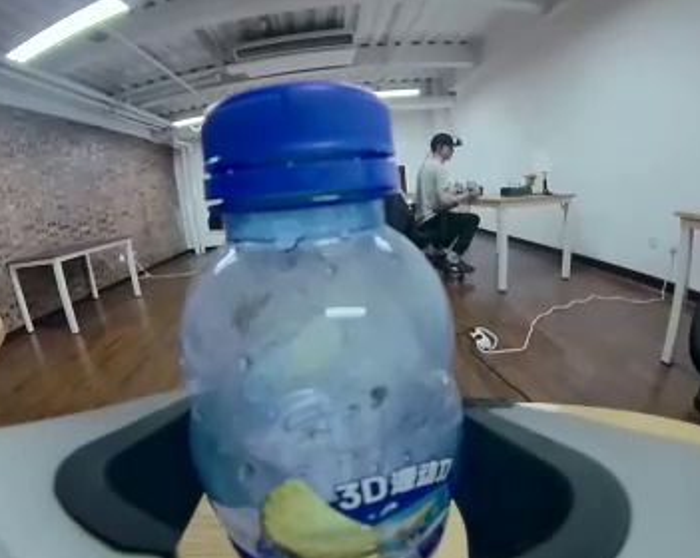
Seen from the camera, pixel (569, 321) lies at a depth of one hundred eighty-one centimetres.
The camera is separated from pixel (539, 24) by two hundred forty-two centimetres.
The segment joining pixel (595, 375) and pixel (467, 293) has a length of one hundred twenty-eight centimetres.
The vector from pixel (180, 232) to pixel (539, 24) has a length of seven hundred centimetres.
